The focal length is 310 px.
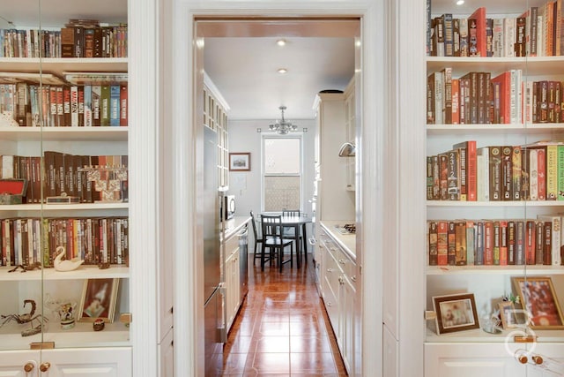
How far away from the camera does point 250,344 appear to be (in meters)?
3.07

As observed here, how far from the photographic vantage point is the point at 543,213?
1442mm

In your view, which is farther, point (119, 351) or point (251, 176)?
point (251, 176)

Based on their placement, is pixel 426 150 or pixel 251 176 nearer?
pixel 426 150

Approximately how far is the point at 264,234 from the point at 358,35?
4.52 metres

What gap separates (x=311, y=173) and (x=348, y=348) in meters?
4.68

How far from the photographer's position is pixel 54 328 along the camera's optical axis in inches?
56.1

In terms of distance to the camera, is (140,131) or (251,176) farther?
(251,176)

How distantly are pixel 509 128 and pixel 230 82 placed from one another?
137 inches

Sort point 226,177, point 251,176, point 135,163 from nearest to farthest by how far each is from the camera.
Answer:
point 135,163, point 226,177, point 251,176

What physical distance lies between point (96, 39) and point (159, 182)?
78 cm

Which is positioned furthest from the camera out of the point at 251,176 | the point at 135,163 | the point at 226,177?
the point at 251,176

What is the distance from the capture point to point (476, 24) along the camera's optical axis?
56.4 inches

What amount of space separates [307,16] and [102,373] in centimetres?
183

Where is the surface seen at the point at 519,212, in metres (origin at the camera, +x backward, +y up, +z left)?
(-1.46, -0.11, -1.10)

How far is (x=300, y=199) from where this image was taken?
6.88m

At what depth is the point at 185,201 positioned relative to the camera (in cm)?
149

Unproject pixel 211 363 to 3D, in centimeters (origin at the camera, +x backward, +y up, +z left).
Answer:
(-197, -109, 44)

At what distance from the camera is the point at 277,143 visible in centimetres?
692

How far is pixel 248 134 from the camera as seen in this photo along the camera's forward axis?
680 cm

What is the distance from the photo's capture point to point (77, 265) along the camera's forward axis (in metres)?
1.47

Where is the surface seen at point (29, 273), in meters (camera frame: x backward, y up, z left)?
(-1.42, -0.38, 1.14)

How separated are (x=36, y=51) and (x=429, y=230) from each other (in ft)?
6.50
